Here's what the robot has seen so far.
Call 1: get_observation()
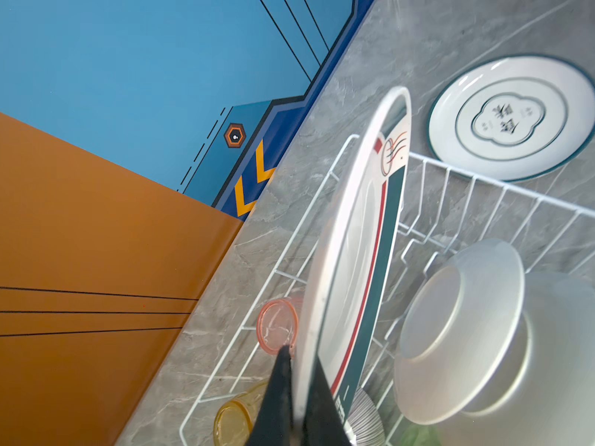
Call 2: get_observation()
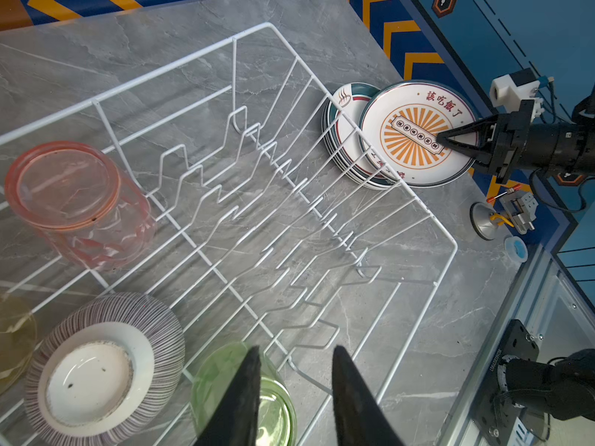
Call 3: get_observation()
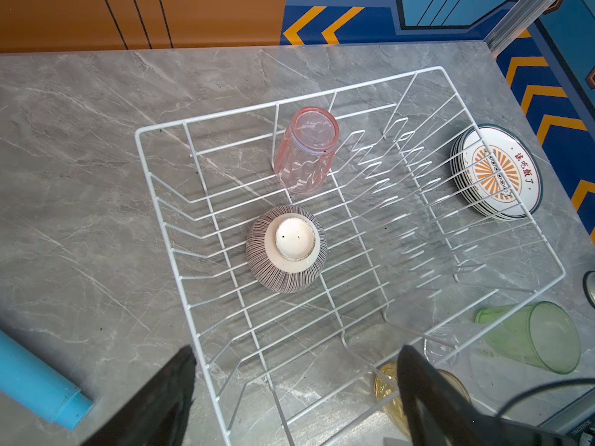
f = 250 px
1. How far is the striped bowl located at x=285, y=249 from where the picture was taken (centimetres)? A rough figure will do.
~29 centimetres
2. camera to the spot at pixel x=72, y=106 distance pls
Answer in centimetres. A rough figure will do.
~36 centimetres
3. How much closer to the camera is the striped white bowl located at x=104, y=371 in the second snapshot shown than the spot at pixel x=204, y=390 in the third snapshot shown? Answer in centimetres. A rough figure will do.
13 centimetres
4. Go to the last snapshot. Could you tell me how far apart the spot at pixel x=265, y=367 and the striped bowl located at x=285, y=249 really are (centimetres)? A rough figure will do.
~14 centimetres
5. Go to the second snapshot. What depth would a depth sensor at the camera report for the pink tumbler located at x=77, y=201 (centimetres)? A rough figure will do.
~17 centimetres
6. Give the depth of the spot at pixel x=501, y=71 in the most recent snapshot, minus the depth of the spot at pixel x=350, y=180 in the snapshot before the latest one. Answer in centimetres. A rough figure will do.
26 centimetres
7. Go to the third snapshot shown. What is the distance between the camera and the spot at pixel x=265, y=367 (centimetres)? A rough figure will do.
~31 centimetres
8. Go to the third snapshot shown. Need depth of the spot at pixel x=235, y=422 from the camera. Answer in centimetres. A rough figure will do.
~31 centimetres
